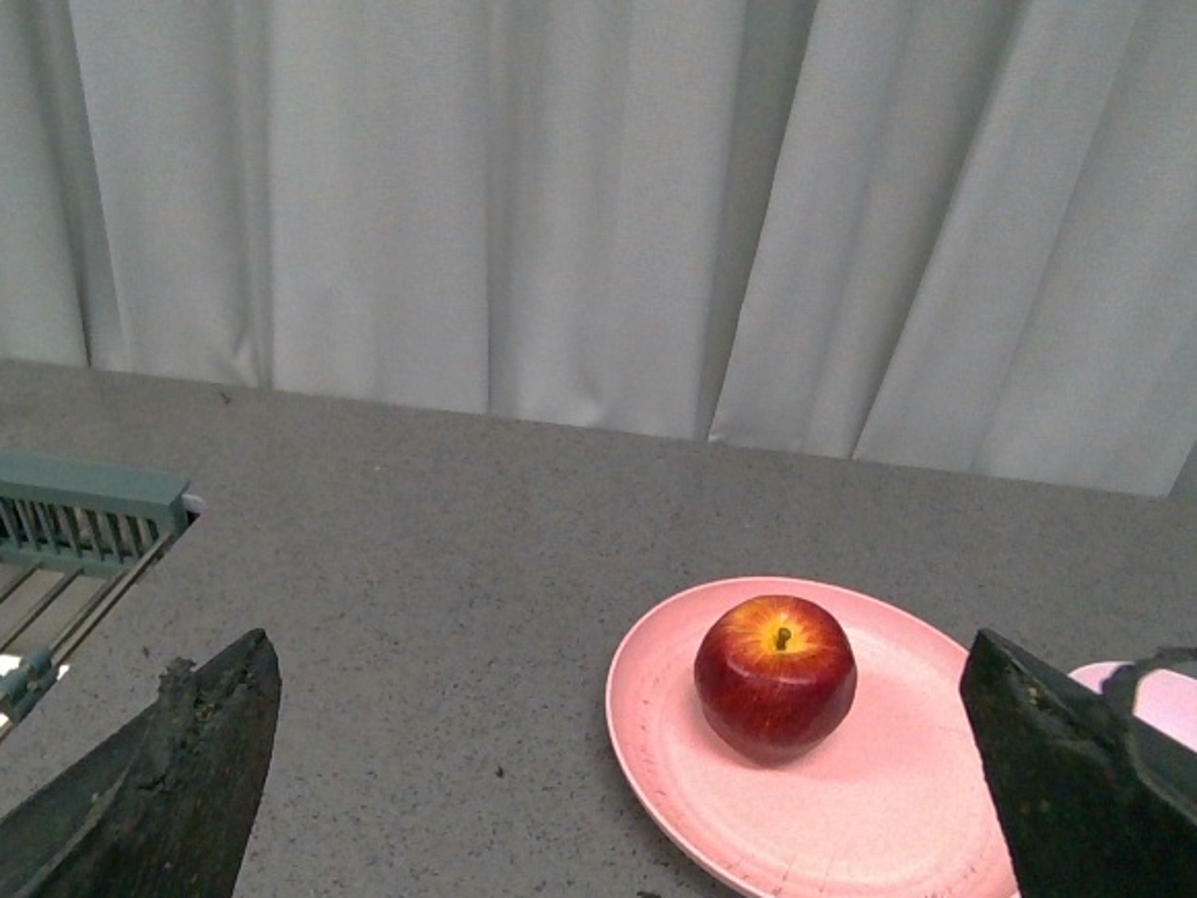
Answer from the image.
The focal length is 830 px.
Please estimate how far the plate at (x=874, y=839) lies from the apple at (x=773, y=668). I need it in cm. Answer in a sentence.
A string stretched from the plate at (x=874, y=839) to the apple at (x=773, y=668) would measure 9.8cm.
Find the distance between the plate at (x=874, y=839) and the camera. I need it in cm. Answer in a sentence.
The distance between the camera and the plate at (x=874, y=839) comes out to 39.9cm.
Tell me if the apple at (x=773, y=668) would slide into a 20cm opening without touching the sides.
yes
